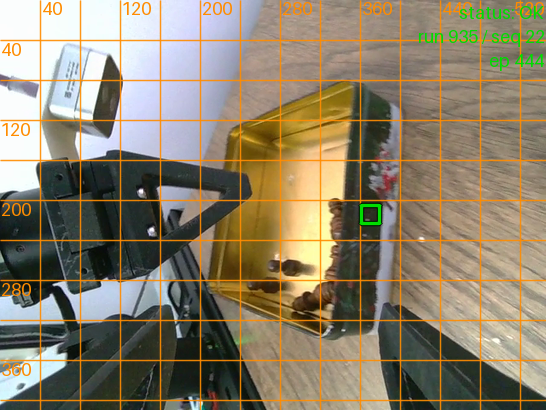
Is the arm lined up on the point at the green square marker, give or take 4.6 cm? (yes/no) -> No.
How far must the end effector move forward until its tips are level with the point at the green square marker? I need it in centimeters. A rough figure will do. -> 12
